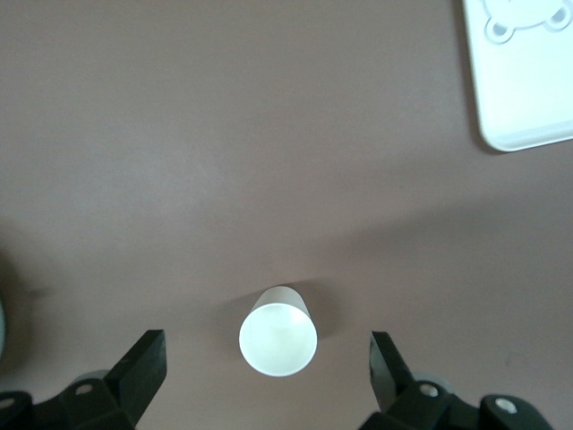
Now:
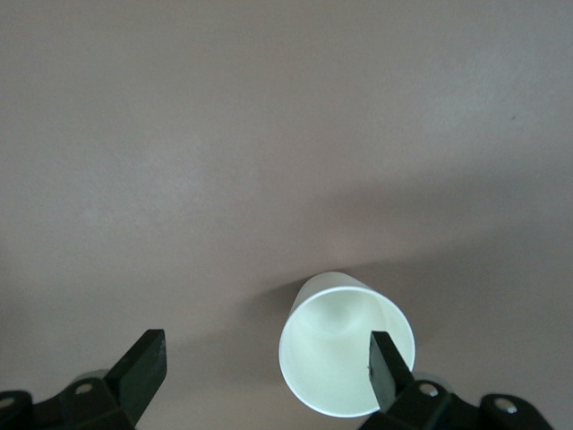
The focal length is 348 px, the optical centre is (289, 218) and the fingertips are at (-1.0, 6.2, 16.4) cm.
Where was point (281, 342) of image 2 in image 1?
[242, 331]
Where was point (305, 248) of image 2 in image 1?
[262, 270]
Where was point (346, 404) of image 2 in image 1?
[283, 368]
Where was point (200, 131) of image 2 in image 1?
[194, 193]
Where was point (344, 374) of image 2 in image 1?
[285, 350]
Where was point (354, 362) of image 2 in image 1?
[293, 343]
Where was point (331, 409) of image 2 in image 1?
[273, 371]
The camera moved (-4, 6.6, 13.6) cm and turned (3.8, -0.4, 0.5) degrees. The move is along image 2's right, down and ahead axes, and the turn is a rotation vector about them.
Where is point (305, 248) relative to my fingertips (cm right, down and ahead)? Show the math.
Same point in image 1: (262, 270)
Lens distortion: small
With the camera's turn undone = (262, 270) rotated by (-3.8, 0.4, -0.5) degrees = (265, 294)
Shift in y = 294 - 248 = 46 px
Pixels from centre = 294 - 218 = 76 px
Depth = (focal length * move down - pixels from centre * move ahead) / shift = (348 * 6.6 - 76 * 13.6) / 46 = (2296.8 - 1033.6) / 46 = 1263.2 / 46 = 27.5 cm
Right of the camera = (x - centre x) * depth / focal length = (305 - 289) * 27.5 / 348 = 1.3 cm
Down from the camera = (y - centre y) * depth / focal length = (248 - 218) * 27.5 / 348 = 2.4 cm
From the fingertips = (right, down, depth) - fingertips = (1.3, 2.4, 27.5) - (-1.0, 6.2, 16.4) = (2.3, -3.8, 11.1) cm
Would closing now pinch that exact spot? no
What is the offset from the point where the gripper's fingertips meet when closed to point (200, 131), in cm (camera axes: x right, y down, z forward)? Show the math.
Same point in image 1: (194, 193)
Lens distortion: small
With the camera's turn undone = (194, 193) rotated by (-3.8, 0.4, -0.5) degrees = (197, 217)
Shift in y = 217 - 131 = 86 px
Pixels from centre = 217 - 218 = -1 px
Depth = (focal length * move down - pixels from centre * move ahead) / shift = (348 * 6.6 - (-1) * 13.6) / 86 = (2296.8 - (-13.6)) / 86 = 2310.4 / 86 = 26.9 cm
Right of the camera = (x - centre x) * depth / focal length = (200 - 289) * 26.9 / 348 = -6.9 cm
Down from the camera = (y - centre y) * depth / focal length = (131 - 218) * 26.9 / 348 = -6.7 cm
From the fingertips = (right, down, depth) - fingertips = (-6.9, -6.7, 26.9) - (-1.0, 6.2, 16.4) = (-5.9, -12.9, 10.5) cm
Would closing now pinch that exact spot? no
